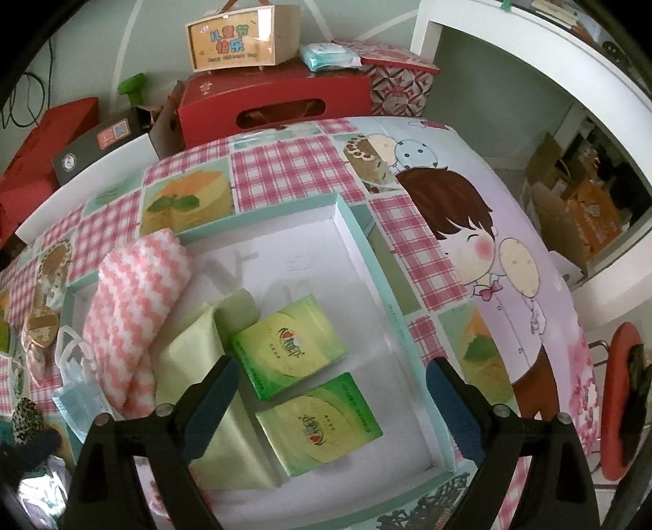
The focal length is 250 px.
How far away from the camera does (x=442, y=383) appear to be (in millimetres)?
87

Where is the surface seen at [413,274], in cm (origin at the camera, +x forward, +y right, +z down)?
(20.3, 7.0, -1.1)

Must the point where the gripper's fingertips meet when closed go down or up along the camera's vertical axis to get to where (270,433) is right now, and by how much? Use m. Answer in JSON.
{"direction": "down", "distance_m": 0.048}

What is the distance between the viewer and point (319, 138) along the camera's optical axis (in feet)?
0.90

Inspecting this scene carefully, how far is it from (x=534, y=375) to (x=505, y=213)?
7.23 inches

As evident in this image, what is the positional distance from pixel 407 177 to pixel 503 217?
0.12m

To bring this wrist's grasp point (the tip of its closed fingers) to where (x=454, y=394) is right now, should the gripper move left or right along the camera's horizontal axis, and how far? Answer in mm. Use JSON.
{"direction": "right", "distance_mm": 44}

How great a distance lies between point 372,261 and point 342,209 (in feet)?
0.18

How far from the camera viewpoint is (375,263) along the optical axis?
174mm

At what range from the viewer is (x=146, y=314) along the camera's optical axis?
140mm

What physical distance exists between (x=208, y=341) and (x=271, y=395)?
0.05 m

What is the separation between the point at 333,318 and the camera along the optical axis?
0.18m

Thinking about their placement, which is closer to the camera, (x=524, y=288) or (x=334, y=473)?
(x=334, y=473)

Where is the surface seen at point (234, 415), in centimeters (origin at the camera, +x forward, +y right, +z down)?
(12.7, -5.7, 7.6)

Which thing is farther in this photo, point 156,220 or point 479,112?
point 479,112

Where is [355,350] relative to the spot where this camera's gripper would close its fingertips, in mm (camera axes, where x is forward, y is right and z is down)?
(43, 17, 8)

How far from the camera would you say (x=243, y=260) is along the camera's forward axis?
19.7 cm

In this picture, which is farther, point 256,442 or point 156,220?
point 156,220

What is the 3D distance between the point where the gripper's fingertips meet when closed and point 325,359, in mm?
18

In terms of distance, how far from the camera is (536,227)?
12.08 inches

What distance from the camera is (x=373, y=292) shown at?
0.18m

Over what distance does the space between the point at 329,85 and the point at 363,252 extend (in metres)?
0.34

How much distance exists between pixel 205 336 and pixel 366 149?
26.7cm

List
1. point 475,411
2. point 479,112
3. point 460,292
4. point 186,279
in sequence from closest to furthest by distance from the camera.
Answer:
point 475,411 < point 186,279 < point 460,292 < point 479,112

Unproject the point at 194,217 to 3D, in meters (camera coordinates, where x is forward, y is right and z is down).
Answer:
(0.216, -0.135, -0.069)

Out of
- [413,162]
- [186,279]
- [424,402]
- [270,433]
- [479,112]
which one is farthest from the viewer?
[479,112]

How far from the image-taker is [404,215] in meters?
0.23
